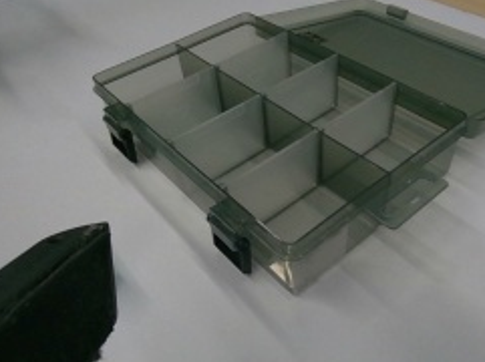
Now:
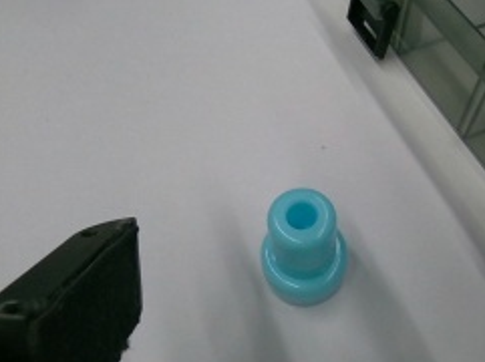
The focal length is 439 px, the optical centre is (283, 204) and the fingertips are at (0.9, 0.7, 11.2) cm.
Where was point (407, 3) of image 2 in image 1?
[133, 128]
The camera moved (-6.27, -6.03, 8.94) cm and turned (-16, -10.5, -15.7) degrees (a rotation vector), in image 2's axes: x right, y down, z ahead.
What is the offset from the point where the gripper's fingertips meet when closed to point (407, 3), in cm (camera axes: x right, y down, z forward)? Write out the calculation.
Match in image 1: (133, 128)
Lens distortion: small
With the camera's turn undone = (133, 128) rotated by (16, 10.5, 15.7) degrees = (252, -32)
Shift in x = 252 - 407 = -155 px
Pixels from centre = 252 - 283 = -31 px
Depth = (focal length · move right - pixels from centre · move ahead) / shift = (439 · (-6.27) - (-31) · 8.94) / (-155) = (-2752.53 - (-277.14)) / (-155) = -2475.39 / (-155) = 16.0 cm
Right of the camera = (x - centre x) · depth / focal length = (407 - 283) · 16.0 / 439 = 4.5 cm
Down from the camera = (y - centre y) · depth / focal length = (3 - 204) · 16.0 / 439 = -7.3 cm
Offset = (right, down, depth) - fingertips = (4.5, -7.3, 16.0) - (0.9, 0.7, 11.2) = (3.6, -8.0, 4.8) cm
If I closed now, would that point be between the fingertips? no
